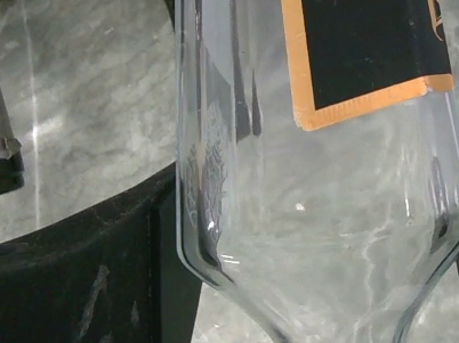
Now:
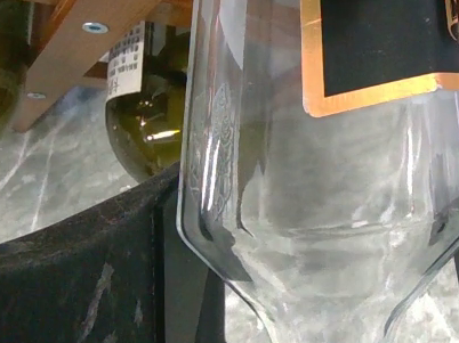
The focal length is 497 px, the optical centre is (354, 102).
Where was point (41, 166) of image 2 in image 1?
[20, 31]
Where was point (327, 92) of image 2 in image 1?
moved
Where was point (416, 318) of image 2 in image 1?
hidden
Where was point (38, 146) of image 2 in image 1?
[10, 13]
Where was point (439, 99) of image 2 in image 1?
moved
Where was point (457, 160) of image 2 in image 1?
moved
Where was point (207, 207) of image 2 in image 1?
moved
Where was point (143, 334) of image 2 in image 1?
on the gripper
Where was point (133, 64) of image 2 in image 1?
out of view
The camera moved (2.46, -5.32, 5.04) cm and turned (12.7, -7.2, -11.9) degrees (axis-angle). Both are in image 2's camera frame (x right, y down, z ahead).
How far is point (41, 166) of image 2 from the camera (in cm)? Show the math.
Match in image 1: (20, 31)
Lens distortion: too large to triangulate
Depth: about 31.4 cm
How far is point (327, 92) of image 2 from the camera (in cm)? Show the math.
Match in image 1: it moved, so can't triangulate
Depth: about 10.7 cm
